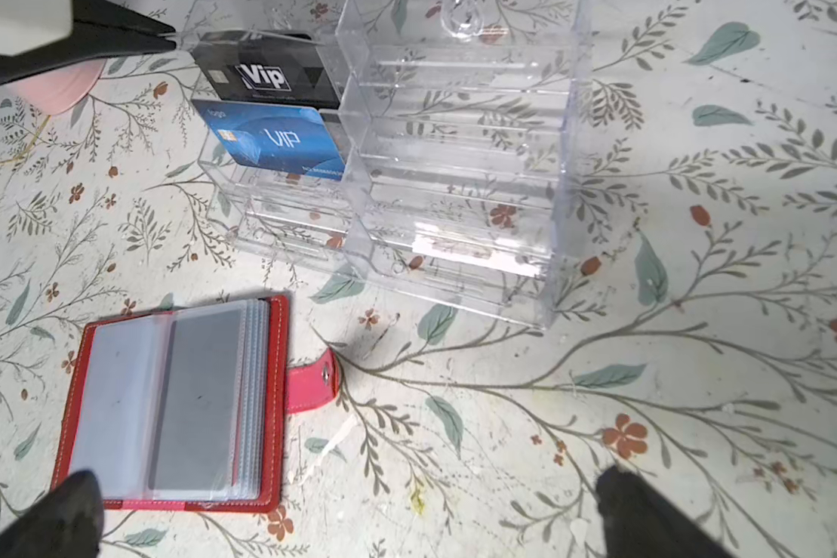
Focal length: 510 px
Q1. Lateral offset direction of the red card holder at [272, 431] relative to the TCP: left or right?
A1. left

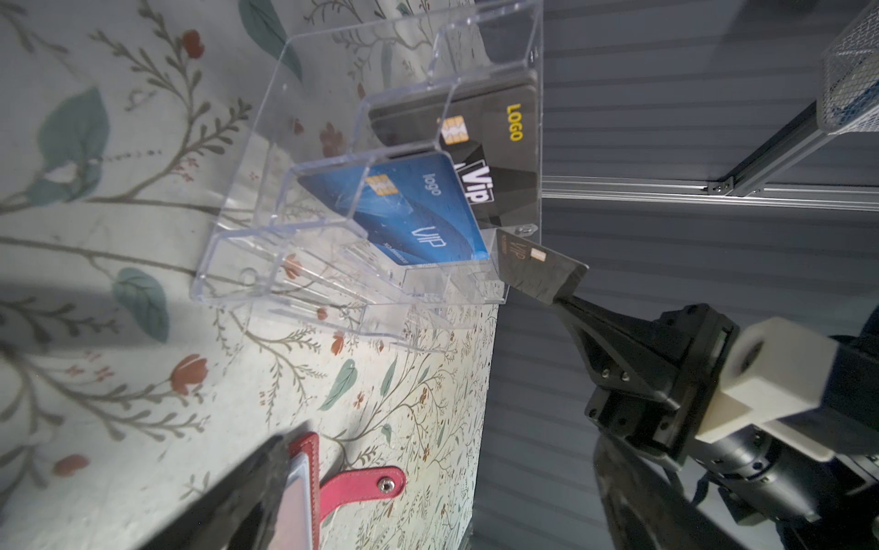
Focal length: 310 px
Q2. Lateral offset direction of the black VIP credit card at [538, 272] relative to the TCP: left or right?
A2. right

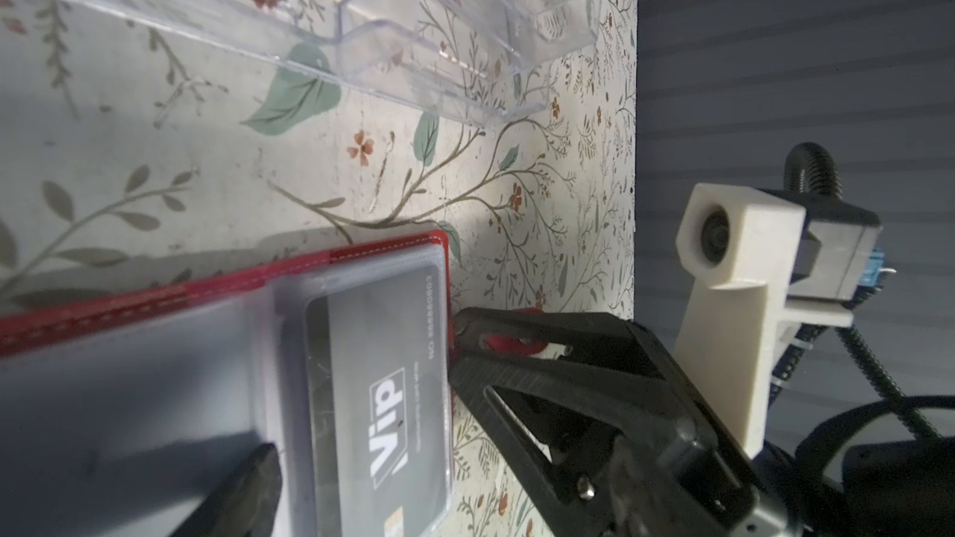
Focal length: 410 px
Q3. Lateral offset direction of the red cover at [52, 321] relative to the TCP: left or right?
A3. left

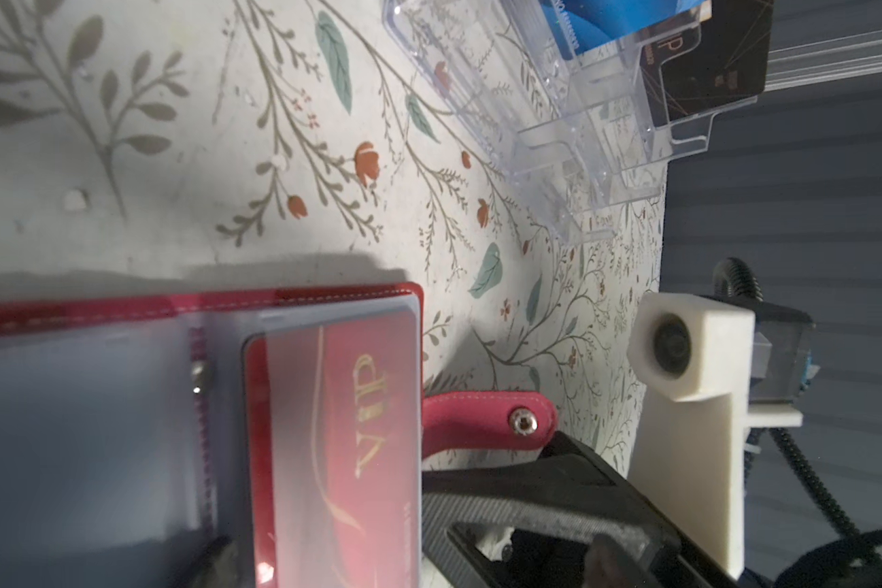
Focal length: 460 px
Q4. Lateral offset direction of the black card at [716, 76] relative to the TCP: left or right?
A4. right

